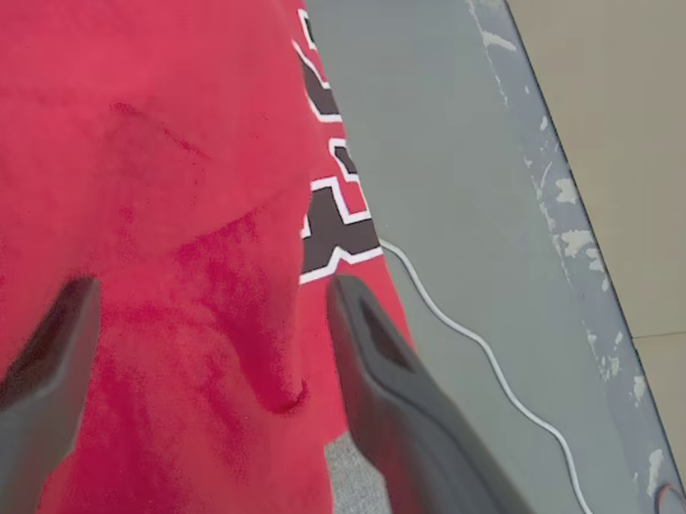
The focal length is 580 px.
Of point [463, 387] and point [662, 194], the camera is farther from point [662, 194].
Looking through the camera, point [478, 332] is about 28.7 inches away.
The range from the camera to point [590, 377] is 33.4 inches.
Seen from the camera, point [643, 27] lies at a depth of 34.4 inches.
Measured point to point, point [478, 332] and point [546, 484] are 8.0 inches apart.
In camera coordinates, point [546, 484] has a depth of 29.0 inches.
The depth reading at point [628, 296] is 37.6 inches.
